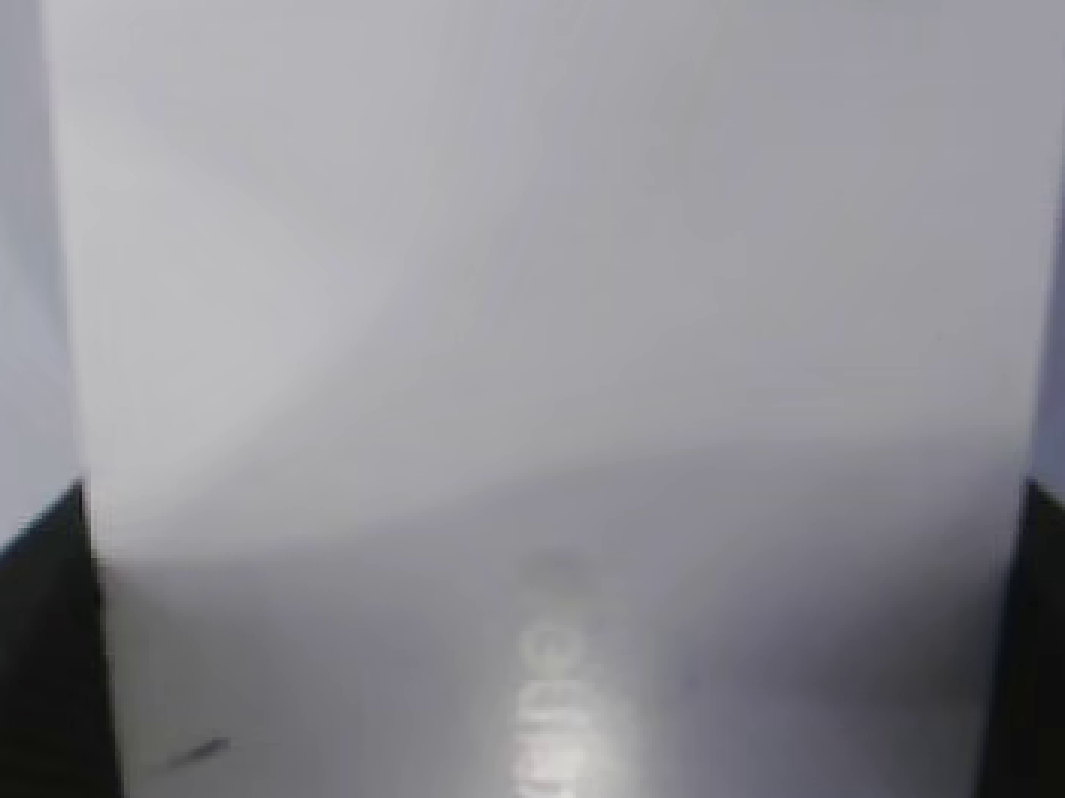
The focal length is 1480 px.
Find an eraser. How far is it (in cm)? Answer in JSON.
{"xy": [568, 201], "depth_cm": 9.0}
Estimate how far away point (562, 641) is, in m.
0.099
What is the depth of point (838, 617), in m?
0.098
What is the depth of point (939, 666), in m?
0.100
